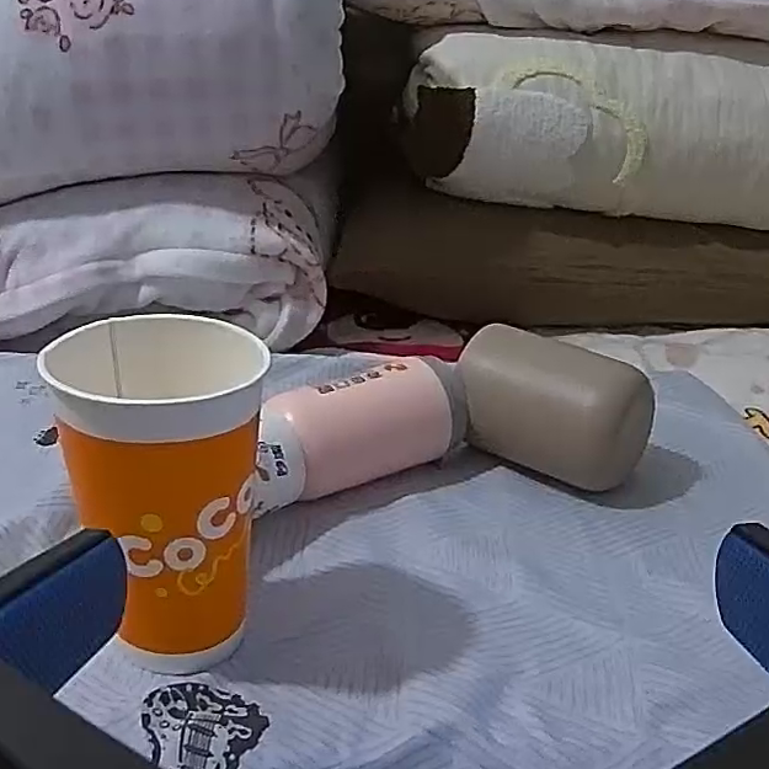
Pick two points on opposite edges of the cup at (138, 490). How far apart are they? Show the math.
True size: about 7.2 cm
Edges: (70, 484), (256, 501)
Apparent size = sqrt((256 - 70)^2 + (501 - 484)^2) = 187 px
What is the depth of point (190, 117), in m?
0.623
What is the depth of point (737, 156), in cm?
74.4
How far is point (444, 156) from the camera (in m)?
0.746
